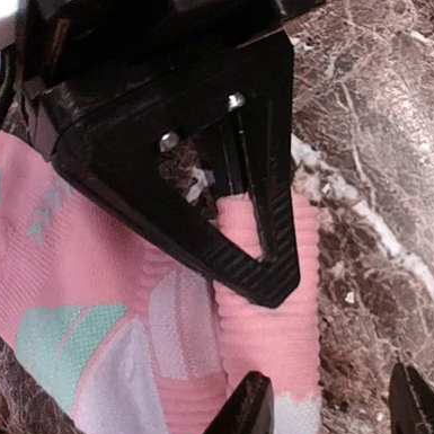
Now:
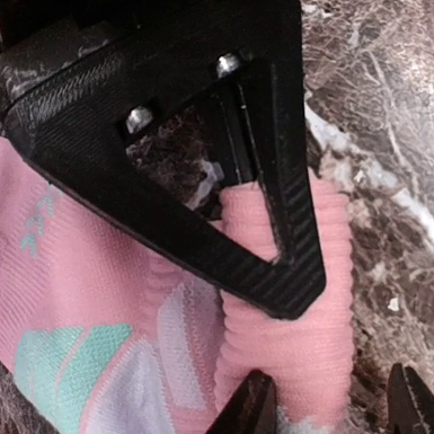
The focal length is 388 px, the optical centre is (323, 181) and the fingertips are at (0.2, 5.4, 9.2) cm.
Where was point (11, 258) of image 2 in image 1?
[18, 244]
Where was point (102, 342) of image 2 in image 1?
[100, 319]
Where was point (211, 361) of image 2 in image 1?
[196, 337]
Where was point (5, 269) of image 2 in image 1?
[10, 254]
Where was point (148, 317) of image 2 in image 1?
[141, 299]
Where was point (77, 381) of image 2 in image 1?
[76, 352]
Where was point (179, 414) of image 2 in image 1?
[165, 384]
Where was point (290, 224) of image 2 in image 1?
[274, 230]
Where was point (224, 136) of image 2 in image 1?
[221, 154]
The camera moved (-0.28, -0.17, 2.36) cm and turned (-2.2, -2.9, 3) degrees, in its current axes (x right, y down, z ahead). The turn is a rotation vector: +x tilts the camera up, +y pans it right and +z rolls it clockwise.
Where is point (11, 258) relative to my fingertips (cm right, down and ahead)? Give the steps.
In image 1: (18, 244)
Lens distortion: too large to triangulate
Depth ≈ 12.0 cm
Right of the camera ≈ -12.7 cm
Down from the camera ≈ 3.2 cm
From the fingertips = (right, down, depth) − fingertips = (-12.7, 3.2, 12.0) − (0.2, 5.4, 9.2) = (-12.9, -2.2, 2.8) cm
Would closing now pinch that exact spot? no
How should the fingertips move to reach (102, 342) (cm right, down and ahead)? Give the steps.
In image 1: (100, 319)
Lens distortion: significant, but it mostly cancels in the depth
With the camera's turn undone = (100, 319) rotated by (2.2, 2.9, -3) degrees = (135, 310)
Parallax in x = 135 − 102 = 33 px
Pixels from centre = 135 − 323 = -188 px
Depth = (focal length × move right − pixels from centre × move ahead) / parallax = (388 × (-0.28) − (-188) × 2.36) / 33 = (-108.64 − (-443.68)) / 33 = 335.04 / 33 = 10.2 cm
Right of the camera ≈ -7.0 cm
Down from the camera ≈ 5.1 cm
From the fingertips = (right, down, depth) − fingertips = (-7.0, 5.1, 10.2) − (0.2, 5.4, 9.2) = (-7.2, -0.3, 1.0) cm
Would closing now pinch that exact spot? no
